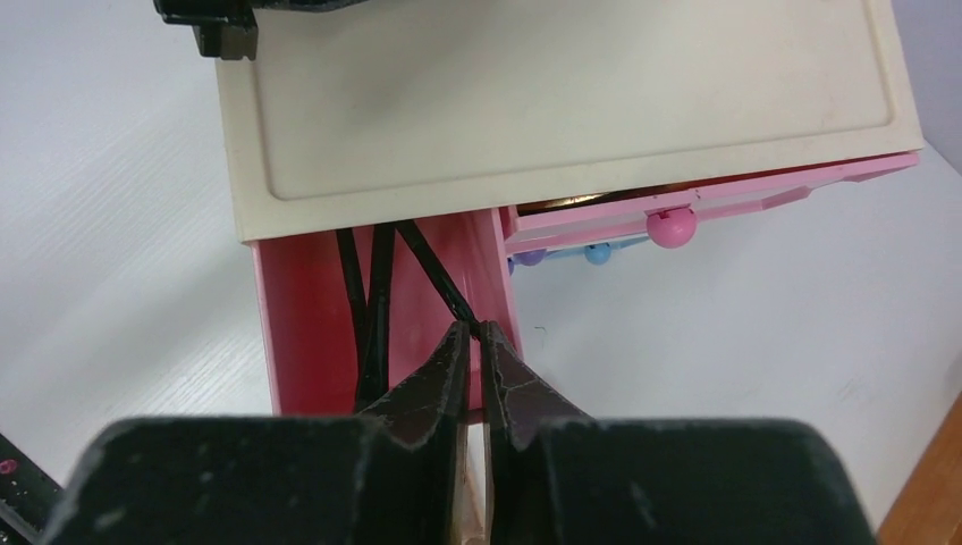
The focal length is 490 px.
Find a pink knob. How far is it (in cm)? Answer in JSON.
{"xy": [673, 224], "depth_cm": 19.1}
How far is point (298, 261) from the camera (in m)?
0.194
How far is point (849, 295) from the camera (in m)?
0.432
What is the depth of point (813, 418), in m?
0.415
